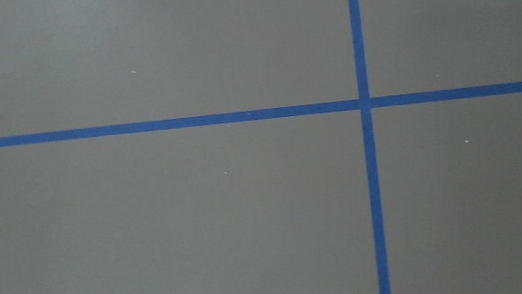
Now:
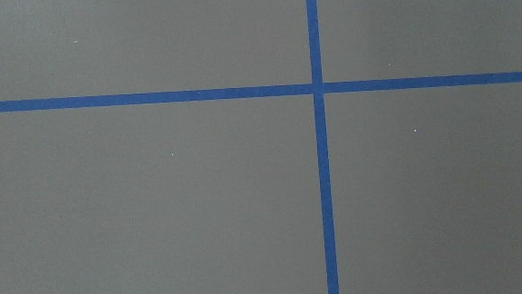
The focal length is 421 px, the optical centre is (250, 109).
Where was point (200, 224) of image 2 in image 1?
[256, 238]
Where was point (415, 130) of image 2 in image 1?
[467, 141]
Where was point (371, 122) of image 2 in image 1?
[420, 135]
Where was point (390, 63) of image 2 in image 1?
[437, 75]
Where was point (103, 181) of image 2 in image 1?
[165, 199]
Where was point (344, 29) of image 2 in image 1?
[389, 43]
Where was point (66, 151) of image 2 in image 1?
[131, 173]
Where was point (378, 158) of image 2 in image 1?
[429, 170]
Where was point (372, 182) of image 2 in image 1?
[424, 195]
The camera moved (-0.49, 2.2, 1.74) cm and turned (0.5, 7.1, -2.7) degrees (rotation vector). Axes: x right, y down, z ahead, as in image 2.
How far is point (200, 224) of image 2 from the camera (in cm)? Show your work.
Match in image 1: (256, 238)
Lens distortion: small
Without the rotation = (256, 238) rotated by (-0.5, -7.1, 2.7) degrees = (197, 242)
Parallax in y = 242 - 224 = 18 px
Pixels from centre = 242 - 109 = 133 px
Depth = (focal length * move down - pixels from centre * move ahead) / parallax = (421 * 2.2 - 133 * 1.74) / 18 = (926.2 - 231.42) / 18 = 694.78 / 18 = 38.6 cm
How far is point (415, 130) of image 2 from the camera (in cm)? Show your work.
Match in image 1: (467, 141)
Lens distortion: small
Without the rotation = (467, 141) rotated by (-0.5, -7.1, 2.7) degrees = (403, 151)
Parallax in y = 151 - 130 = 21 px
Pixels from centre = 151 - 109 = 42 px
Depth = (focal length * move down - pixels from centre * move ahead) / parallax = (421 * 2.2 - 42 * 1.74) / 21 = (926.2 - 73.08) / 21 = 853.12 / 21 = 40.6 cm
